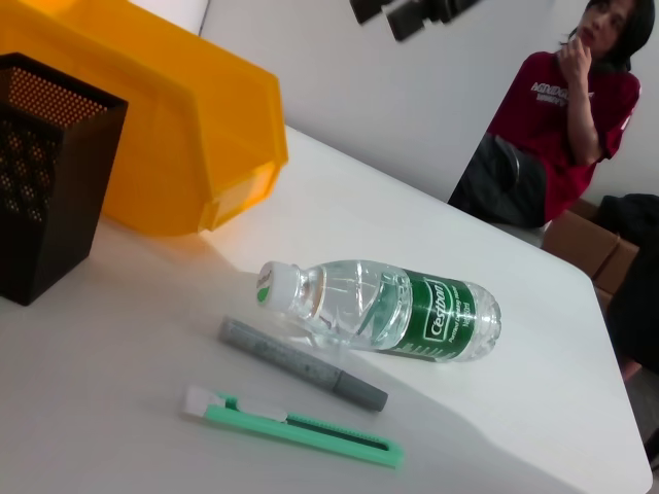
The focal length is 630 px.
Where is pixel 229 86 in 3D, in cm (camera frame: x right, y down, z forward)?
(-7.7, -13.4, 51.8)

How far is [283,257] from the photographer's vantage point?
1.683ft

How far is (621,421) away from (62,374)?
0.416 meters

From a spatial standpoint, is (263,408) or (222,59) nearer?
(263,408)

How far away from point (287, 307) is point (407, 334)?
3.31 inches

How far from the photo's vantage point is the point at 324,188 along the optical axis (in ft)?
2.249

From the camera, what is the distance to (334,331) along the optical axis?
1.368ft

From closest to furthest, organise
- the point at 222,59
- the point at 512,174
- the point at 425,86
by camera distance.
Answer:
the point at 222,59 < the point at 425,86 < the point at 512,174

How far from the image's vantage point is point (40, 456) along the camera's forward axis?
27.2 centimetres

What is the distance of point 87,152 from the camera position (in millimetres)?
332

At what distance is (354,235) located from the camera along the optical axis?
0.610m

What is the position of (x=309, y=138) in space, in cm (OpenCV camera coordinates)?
(-1.8, -14.7, 82.5)

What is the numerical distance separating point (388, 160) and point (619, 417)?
1.483 ft

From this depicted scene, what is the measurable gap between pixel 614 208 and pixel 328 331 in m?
2.555

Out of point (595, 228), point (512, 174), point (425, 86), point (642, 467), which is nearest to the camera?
point (642, 467)

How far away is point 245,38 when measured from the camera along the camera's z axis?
83.2cm

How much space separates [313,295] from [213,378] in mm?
86

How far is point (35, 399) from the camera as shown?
0.971 feet

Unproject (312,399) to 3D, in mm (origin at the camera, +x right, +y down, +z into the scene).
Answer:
(-6, 89, 374)

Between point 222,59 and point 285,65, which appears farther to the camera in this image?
point 285,65

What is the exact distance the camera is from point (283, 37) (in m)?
0.818

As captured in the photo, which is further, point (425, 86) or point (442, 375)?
point (425, 86)

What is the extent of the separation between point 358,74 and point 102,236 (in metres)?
0.479
